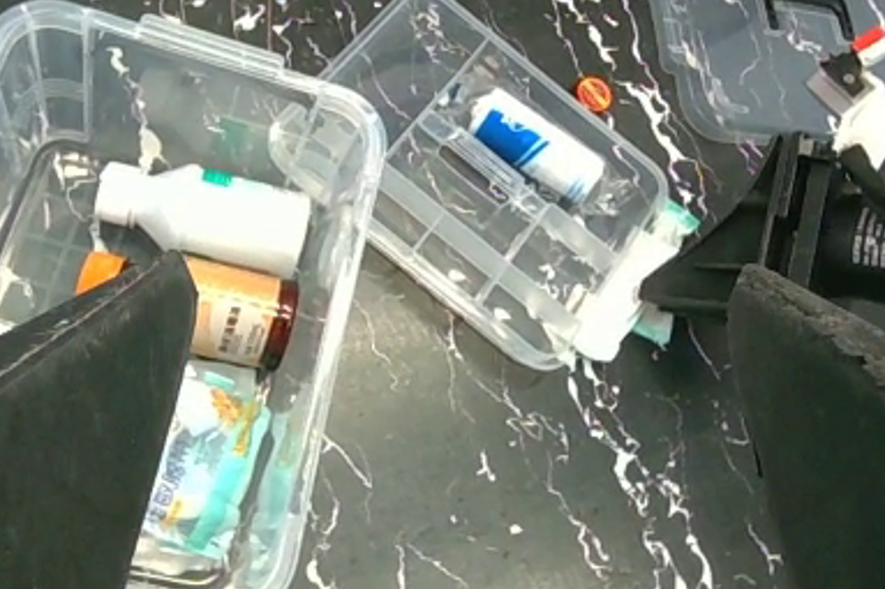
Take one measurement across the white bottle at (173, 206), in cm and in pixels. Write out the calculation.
True size ≈ 10.0 cm
Endpoints: (99, 188), (303, 238)
Size in the image = √((303 - 99)² + (238 - 188)²) = 210 px
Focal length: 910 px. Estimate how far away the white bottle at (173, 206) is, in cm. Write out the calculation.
Depth = focal length · true size / size in the image = 910 · 10.0 / 210 = 43.3 cm
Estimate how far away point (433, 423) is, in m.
0.47
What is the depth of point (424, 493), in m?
0.46
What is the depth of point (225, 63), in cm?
38.4
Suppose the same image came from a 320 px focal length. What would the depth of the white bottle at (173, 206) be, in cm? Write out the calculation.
Depth = focal length · true size / size in the image = 320 · 10.0 / 210 = 15.2 cm
